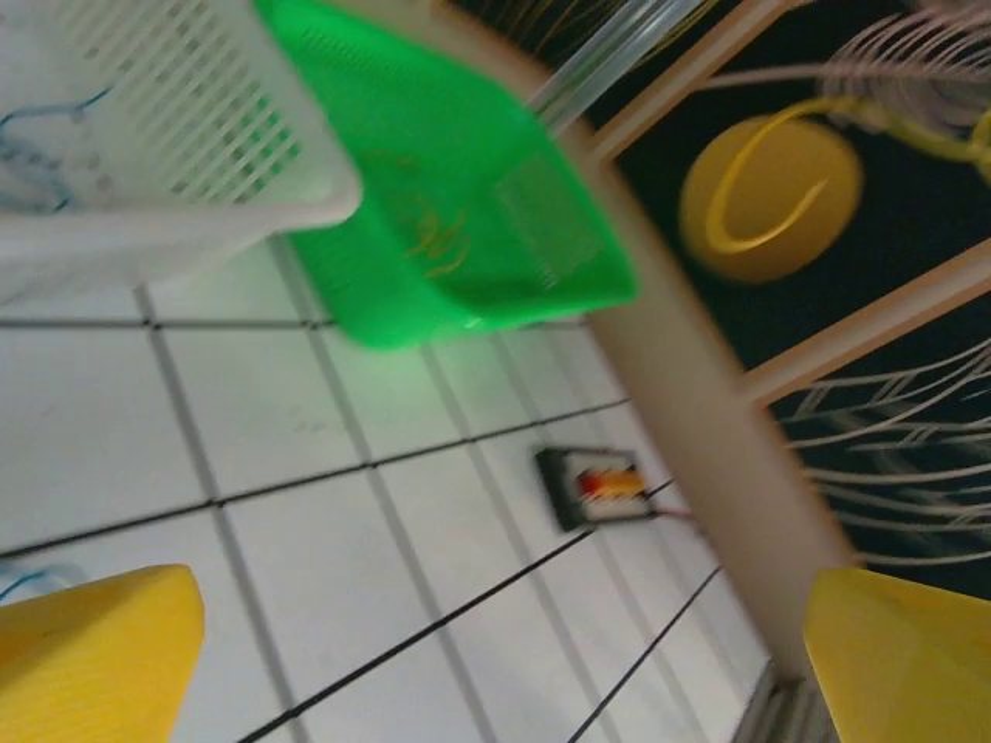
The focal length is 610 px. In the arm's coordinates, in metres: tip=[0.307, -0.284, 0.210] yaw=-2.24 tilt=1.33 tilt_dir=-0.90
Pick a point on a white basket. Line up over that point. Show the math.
White basket: pixel (166, 143)
Where the gripper would land: below the image
Error right in the image ≈ -0.093 m
Error up in the image ≈ 0.291 m
Image right, in the arm's axes = (cos(yaw), sin(yaw)) = (cos(-2.24), sin(-2.24)) = (-0.620, -0.784)
Image up, in the arm's axes = (-sin(yaw), cos(yaw)) = (0.784, -0.620)
Move = error right * image right + error up * image up = -0.093 * (-0.620, -0.784) + 0.291 * (0.784, -0.620) = (0.286, -0.108) m
Goal = tip + move = (0.307, -0.284) + (0.286, -0.108) = (0.593, -0.392) m
Length of the move = sqrt(0.286^2 + (-0.108)^2) = 0.306 m
Lined up before moving (within 0.02 m)? 0.306 >= 0.02, so no
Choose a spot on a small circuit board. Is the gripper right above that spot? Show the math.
Small circuit board: pixel (596, 486)
Where the gripper would land: below the image
Error right in the image ≈ 0.288 m
Error up in the image ≈ 0.245 m
Image right, in the arm's axes = (cos(yaw), sin(yaw)) = (cos(-2.24), sin(-2.24)) = (-0.620, -0.784)
Image up, in the arm's axes = (-sin(yaw), cos(yaw)) = (0.784, -0.620)
Move = error right * image right + error up * image up = 0.288 * (-0.620, -0.784) + 0.245 * (0.784, -0.620) = (0.014, -0.378) m
Goal = tip + move = (0.307, -0.284) + (0.014, -0.378) = (0.321, -0.662) m
Length of the move = sqrt(0.014^2 + (-0.378)^2) = 0.378 m
Lined up (within 0.02 m)? 0.378 >= 0.02, so no
